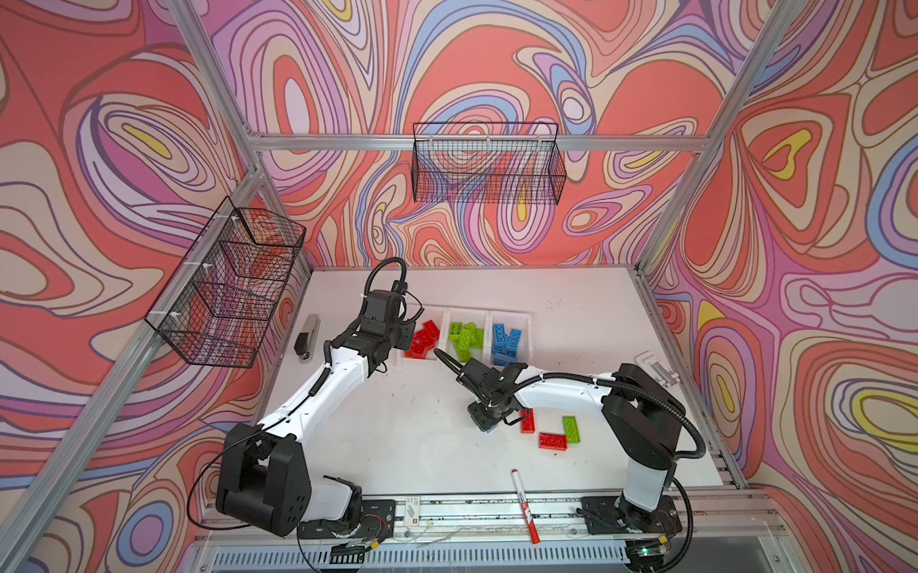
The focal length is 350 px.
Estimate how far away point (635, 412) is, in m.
0.48
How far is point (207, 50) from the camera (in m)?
0.76
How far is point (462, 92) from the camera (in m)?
0.86
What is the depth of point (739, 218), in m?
0.84
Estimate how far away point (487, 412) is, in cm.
77.2
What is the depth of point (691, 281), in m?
1.03
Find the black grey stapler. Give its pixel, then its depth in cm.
(306, 338), 99.7 cm
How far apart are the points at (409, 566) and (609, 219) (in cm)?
108.8
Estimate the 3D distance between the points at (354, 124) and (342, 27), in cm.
20.2
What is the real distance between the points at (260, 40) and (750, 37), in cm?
108.0
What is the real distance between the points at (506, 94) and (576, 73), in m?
0.17
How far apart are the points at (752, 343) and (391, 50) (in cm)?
105.9
